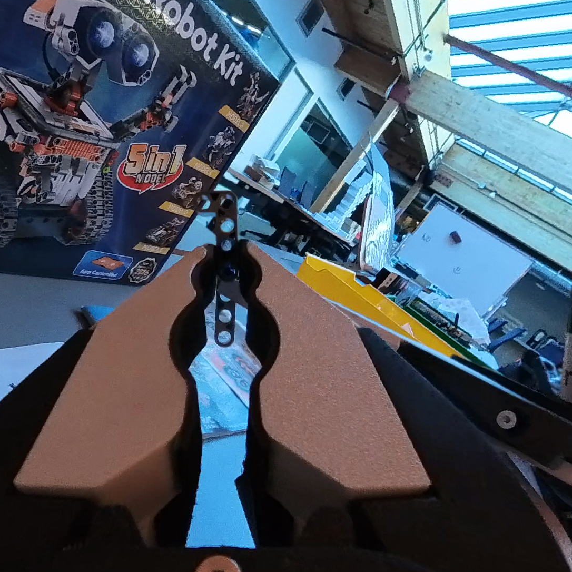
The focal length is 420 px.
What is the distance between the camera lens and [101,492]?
61mm

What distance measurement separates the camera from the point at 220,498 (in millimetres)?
232

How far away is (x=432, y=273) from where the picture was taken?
12.909ft

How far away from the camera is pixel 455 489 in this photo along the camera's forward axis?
67 millimetres

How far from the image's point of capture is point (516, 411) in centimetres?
13.8

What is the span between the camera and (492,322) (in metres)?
4.794

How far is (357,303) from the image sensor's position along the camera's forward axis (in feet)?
1.724

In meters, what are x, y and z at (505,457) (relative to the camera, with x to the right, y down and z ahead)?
(0.063, 0.051, 0.135)

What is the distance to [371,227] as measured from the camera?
136.5cm

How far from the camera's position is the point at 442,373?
140 mm

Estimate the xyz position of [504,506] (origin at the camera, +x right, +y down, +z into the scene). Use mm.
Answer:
(31, 32, 66)
